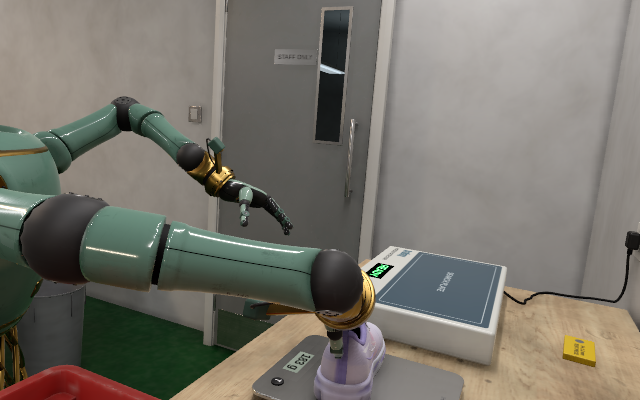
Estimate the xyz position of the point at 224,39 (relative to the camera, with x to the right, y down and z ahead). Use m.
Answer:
(-0.471, -0.791, 2.258)

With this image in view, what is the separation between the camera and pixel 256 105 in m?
2.228

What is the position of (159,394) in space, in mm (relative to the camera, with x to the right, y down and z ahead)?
(-715, 866, 2040)

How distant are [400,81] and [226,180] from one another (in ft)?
4.533

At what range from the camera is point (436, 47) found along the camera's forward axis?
195.2 centimetres

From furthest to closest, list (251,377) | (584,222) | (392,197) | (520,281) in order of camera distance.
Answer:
(392,197), (520,281), (584,222), (251,377)

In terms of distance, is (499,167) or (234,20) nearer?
(499,167)

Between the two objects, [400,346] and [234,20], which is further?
[234,20]

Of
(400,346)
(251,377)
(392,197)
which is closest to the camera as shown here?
(251,377)

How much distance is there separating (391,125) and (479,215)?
551 millimetres

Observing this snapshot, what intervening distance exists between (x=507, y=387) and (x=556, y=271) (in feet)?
4.404

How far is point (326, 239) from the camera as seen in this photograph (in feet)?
7.068

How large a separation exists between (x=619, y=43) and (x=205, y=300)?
7.226ft

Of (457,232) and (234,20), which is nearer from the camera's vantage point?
(457,232)

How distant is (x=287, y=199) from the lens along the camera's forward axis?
7.273 feet

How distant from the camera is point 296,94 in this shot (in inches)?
83.97

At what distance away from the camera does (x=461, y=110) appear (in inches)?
76.36

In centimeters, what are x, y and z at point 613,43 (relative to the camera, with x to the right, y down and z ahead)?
(108.4, -57.8, 169.2)

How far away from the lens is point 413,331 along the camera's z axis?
78.8 cm

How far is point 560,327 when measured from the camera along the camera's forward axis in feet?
3.090

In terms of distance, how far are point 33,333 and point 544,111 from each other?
234.0cm

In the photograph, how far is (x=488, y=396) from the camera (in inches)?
26.35

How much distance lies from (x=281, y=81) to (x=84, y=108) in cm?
147.4
